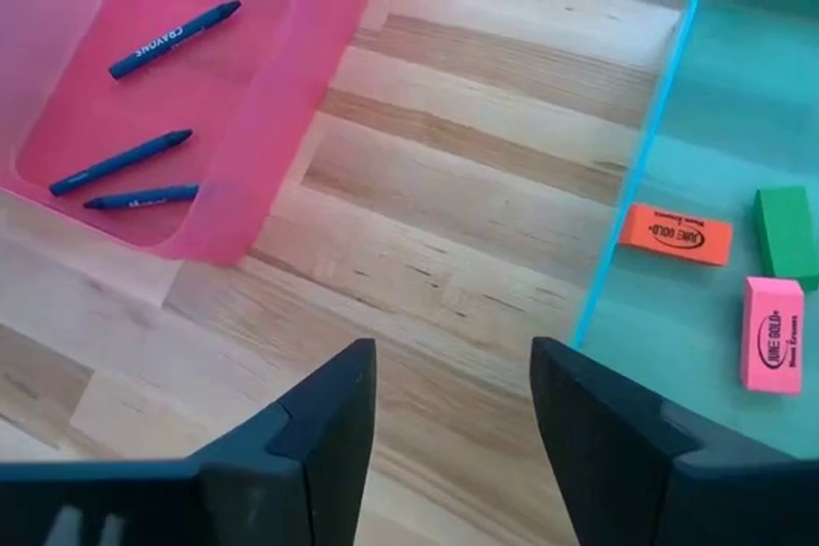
Query: If a push sent the blue crayon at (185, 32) sliding toward the pink eraser, which direction would it head from the camera's viewpoint, left or right?
Result: right
Query: If you packed items into a bag while scanning the picture left to right, would the pink eraser go in after the blue crayon?
Result: yes
